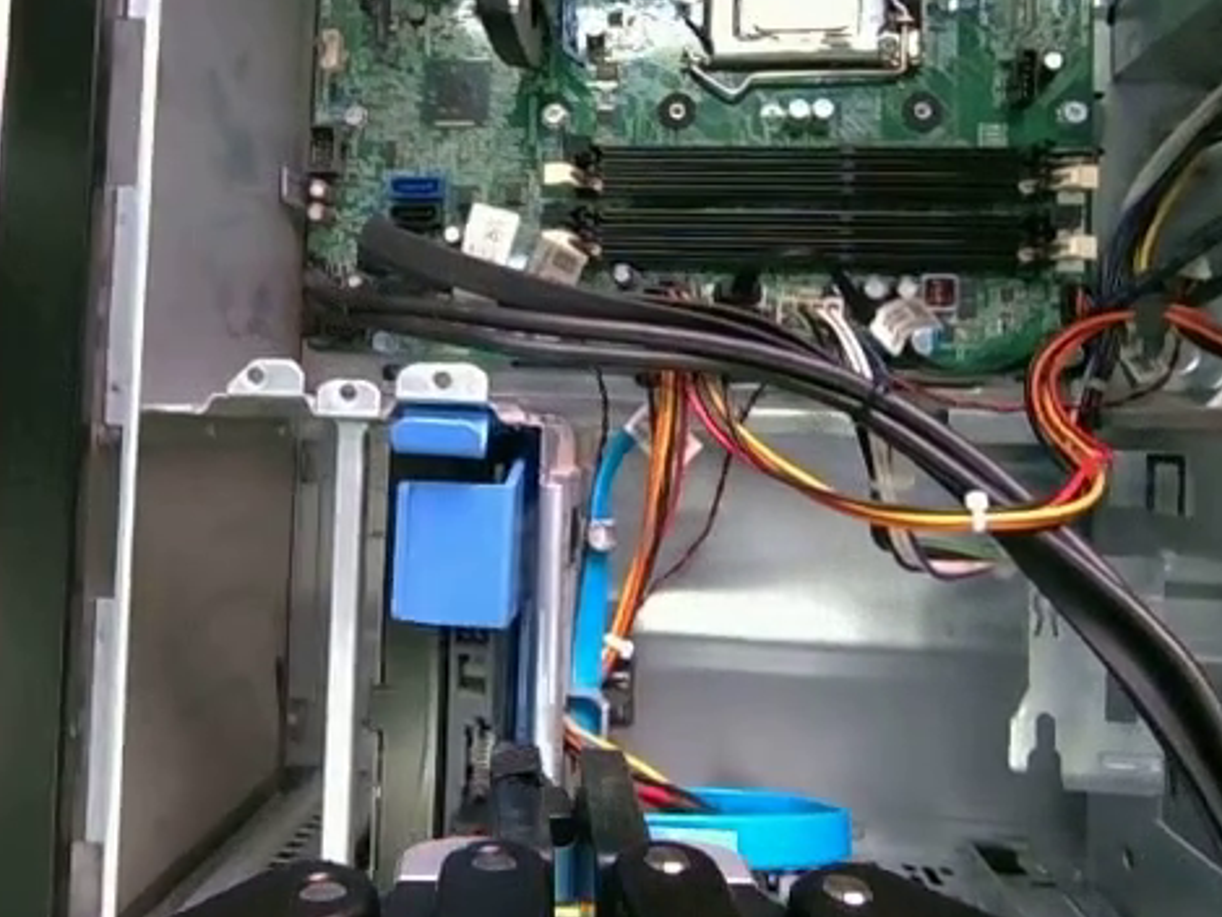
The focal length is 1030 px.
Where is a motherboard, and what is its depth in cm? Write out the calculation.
Location: (720, 19)
Opposite edges: (316, 56), (1093, 56)
Span in the image = 1093 − 316 = 777 px
Real span ≈ 24.5 cm
Distance from the camera = focal length × real span / span in the image = 1030 × 24.5 / 777 = 32.5 cm
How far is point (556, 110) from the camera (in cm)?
33.1
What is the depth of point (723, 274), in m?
0.321
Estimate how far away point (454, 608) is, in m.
0.188
